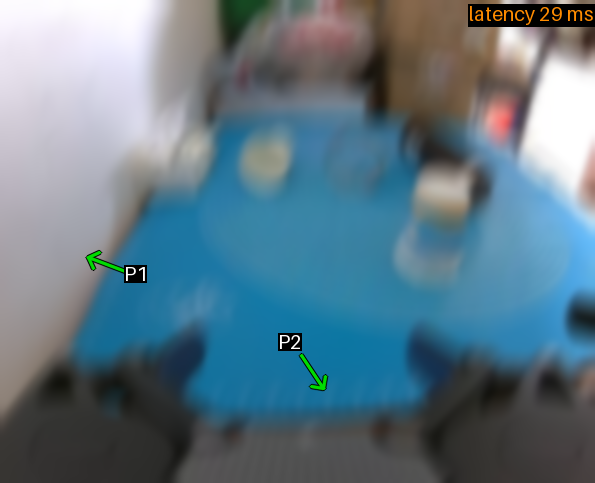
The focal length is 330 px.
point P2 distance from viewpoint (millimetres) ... 212
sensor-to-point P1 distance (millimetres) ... 309
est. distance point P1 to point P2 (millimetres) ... 275
